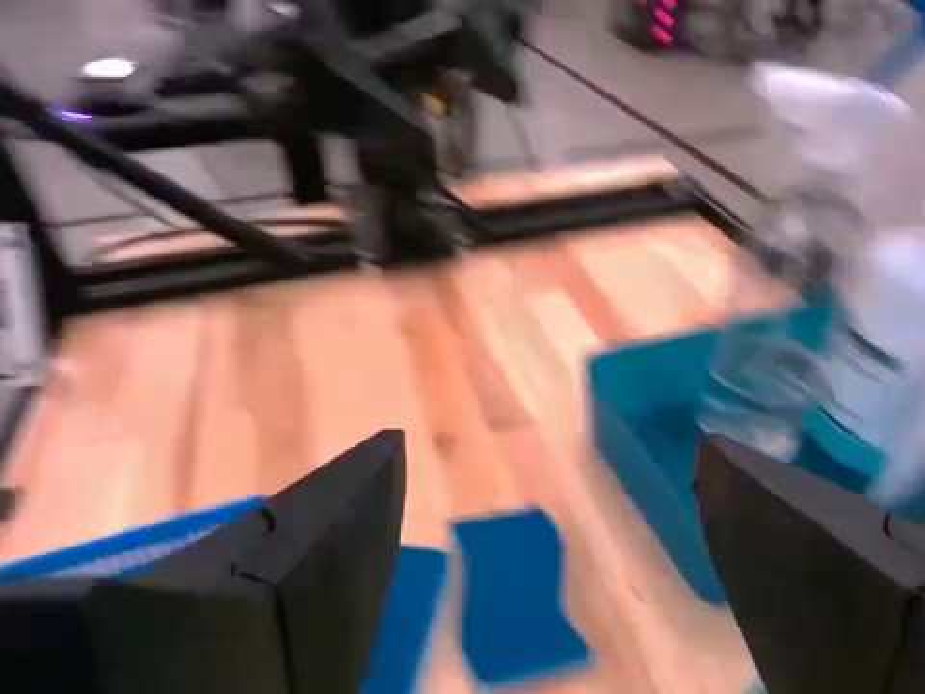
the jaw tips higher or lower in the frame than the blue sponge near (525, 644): higher
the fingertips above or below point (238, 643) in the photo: above
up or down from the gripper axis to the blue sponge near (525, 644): down
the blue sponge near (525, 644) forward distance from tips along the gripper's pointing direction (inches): 7.0
